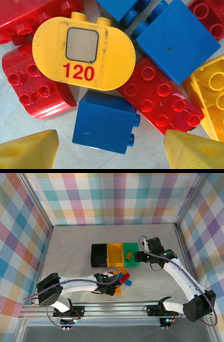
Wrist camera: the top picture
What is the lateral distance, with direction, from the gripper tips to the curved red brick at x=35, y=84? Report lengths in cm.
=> It comes to 5.4 cm to the left.
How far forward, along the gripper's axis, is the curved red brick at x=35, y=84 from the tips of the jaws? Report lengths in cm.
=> Still 2.1 cm.
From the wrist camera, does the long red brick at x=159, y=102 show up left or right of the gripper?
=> It's right for the long red brick at x=159, y=102.
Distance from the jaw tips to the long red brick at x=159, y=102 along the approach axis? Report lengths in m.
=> The long red brick at x=159, y=102: 0.014 m.
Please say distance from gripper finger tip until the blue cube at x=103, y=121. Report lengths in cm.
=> 1.2 cm in a straight line.
